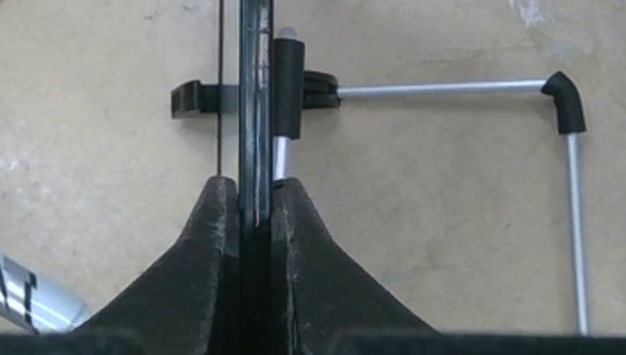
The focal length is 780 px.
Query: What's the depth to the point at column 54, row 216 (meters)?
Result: 0.361
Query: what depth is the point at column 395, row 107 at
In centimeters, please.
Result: 34.2
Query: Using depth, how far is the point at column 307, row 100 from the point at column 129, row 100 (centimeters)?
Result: 8.6
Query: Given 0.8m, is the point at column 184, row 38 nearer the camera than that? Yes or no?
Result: yes
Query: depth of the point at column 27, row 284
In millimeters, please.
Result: 142
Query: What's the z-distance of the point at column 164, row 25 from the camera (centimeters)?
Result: 36.0
